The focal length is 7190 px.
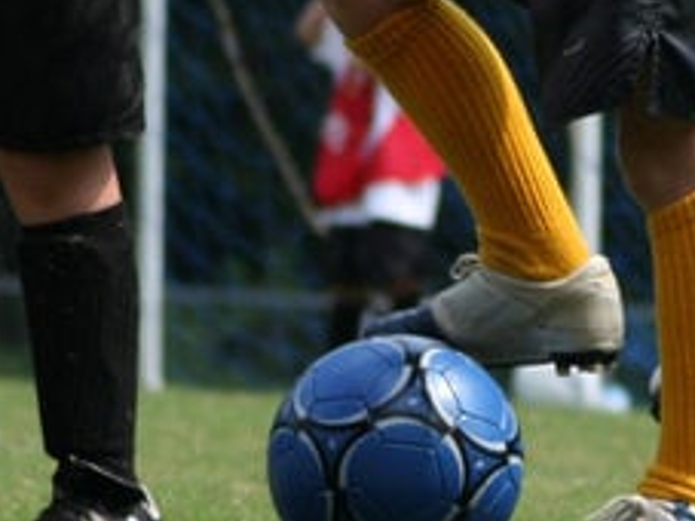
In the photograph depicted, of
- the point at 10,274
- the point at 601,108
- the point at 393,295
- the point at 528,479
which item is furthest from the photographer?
the point at 10,274

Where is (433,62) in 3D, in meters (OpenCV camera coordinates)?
(0.13, -0.30, 10.96)

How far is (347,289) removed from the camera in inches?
1110

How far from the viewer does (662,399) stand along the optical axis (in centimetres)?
1028

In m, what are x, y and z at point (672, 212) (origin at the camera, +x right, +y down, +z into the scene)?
(0.46, -0.07, 10.18)

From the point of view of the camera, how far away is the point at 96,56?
398 inches

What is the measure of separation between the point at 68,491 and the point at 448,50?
104cm

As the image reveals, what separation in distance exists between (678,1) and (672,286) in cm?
58

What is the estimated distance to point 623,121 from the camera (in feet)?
33.1

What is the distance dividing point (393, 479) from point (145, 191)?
21.8 metres

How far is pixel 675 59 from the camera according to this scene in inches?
385

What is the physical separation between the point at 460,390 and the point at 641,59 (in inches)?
36.9

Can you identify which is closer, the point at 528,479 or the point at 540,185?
the point at 540,185

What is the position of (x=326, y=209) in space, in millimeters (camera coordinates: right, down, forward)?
(-85, -202, 28754)

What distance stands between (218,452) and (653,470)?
6.84 metres

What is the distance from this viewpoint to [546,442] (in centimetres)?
1967

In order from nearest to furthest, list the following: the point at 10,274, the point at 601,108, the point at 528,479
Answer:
1. the point at 601,108
2. the point at 528,479
3. the point at 10,274

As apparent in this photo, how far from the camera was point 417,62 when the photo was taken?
1095 cm

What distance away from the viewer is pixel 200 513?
41.2 ft

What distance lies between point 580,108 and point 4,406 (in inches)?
454

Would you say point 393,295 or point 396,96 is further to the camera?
point 393,295

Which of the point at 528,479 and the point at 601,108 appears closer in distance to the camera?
the point at 601,108

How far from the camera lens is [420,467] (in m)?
10.3
